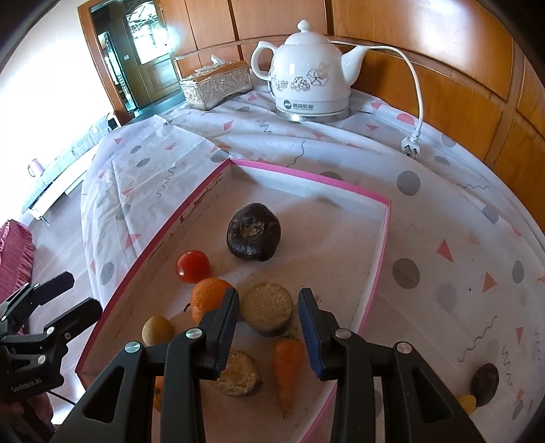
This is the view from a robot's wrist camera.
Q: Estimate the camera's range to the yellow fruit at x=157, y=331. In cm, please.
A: Roughly 13.6 cm.
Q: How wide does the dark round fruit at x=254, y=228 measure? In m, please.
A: The dark round fruit at x=254, y=228: about 0.045 m.
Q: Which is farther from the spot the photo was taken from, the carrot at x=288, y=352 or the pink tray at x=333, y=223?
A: the pink tray
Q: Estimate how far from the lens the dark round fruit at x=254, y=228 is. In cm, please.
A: Around 17.2 cm.
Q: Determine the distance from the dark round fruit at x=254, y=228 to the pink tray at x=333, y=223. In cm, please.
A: Around 7.8 cm.
